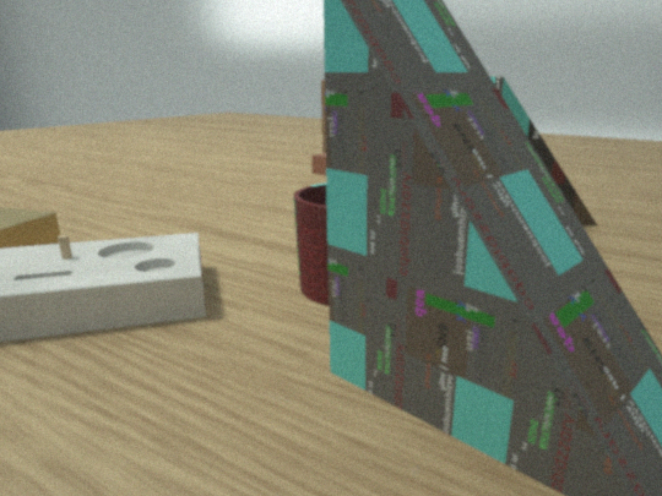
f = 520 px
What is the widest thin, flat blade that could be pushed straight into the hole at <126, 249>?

about 25 mm

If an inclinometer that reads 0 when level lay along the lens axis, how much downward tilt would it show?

about 19 deg

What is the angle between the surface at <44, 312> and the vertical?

about 0 deg

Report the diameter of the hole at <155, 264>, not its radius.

about 17 mm

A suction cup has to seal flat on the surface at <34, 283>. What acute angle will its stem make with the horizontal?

about 86 deg

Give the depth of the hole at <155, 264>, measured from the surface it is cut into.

about 4 mm

